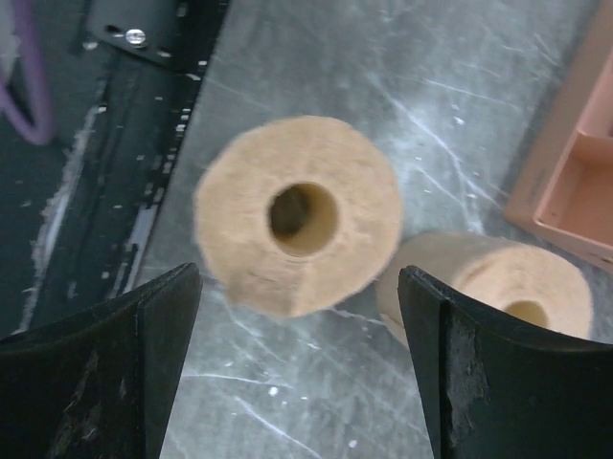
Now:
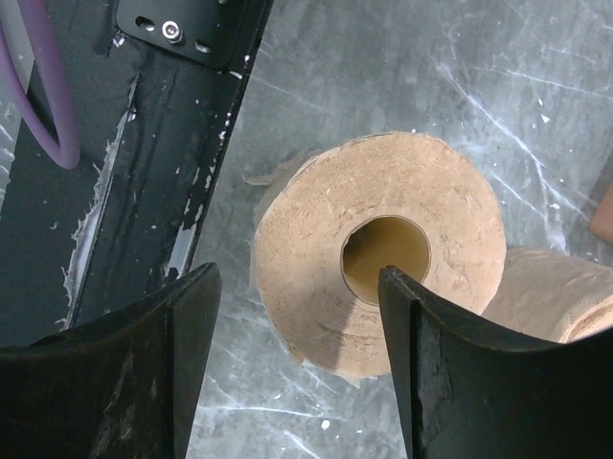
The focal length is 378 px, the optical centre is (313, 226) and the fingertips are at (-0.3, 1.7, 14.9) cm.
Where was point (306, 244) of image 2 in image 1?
[237, 203]
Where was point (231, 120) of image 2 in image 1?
[189, 115]
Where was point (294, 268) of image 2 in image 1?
[228, 222]
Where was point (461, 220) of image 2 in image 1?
[363, 187]
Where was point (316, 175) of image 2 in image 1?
[245, 148]
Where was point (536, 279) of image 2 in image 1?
[443, 248]
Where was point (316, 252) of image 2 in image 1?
[246, 210]
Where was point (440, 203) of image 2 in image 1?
[346, 173]
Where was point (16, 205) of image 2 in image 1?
out of view
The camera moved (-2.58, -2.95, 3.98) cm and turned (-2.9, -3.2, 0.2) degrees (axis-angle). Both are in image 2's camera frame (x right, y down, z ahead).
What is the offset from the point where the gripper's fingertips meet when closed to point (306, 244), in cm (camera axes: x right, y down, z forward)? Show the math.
Match in image 1: (237, 203)
Lens distortion: small
Corrected for the turn = (237, 203) rotated by (2.9, 3.2, -0.2) degrees = (258, 184)
Parallax in y = 184 - 244 = -60 px
Pixels from centre = 184 - 226 = -42 px
Depth = (focal length × move down - pixels from centre × move ahead) / parallax = (378 × (-2.95) - (-42) × 3.98) / (-60) = (-1115.1 - (-167.16)) / (-60) = -947.94 / (-60) = 15.8 cm
Right of the camera = (x - centre x) × depth / focal length = (306 - 313) × 15.8 / 378 = -0.3 cm
Down from the camera = (y - centre y) × depth / focal length = (244 - 226) × 15.8 / 378 = 0.8 cm
From the fingertips = (right, down, depth) - fingertips = (-0.3, 0.8, 15.8) - (-0.3, 1.7, 14.9) = (0.0, -0.9, 0.9) cm
If I closed now, would that point be between the fingertips? maybe
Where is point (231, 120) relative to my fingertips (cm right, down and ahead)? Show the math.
Match in image 1: (189, 115)
Lens distortion: small
Corrected for the turn = (189, 115) rotated by (2.9, 3.2, -0.2) degrees = (210, 96)
Parallax in y = 96 - 120 = -24 px
Pixels from centre = 96 - 226 = -130 px
Depth = (focal length × move down - pixels from centre × move ahead) / parallax = (378 × (-2.95) - (-130) × 3.98) / (-24) = (-1115.1 - (-517.4)) / (-24) = -597.7 / (-24) = 24.9 cm
Right of the camera = (x - centre x) × depth / focal length = (231 - 313) × 24.9 / 378 = -5.4 cm
Down from the camera = (y - centre y) × depth / focal length = (120 - 226) × 24.9 / 378 = -7.0 cm
From the fingertips = (right, down, depth) - fingertips = (-5.4, -7.0, 24.9) - (-0.3, 1.7, 14.9) = (-5.1, -8.7, 10.0) cm
If I closed now, would that point be between the fingertips? no
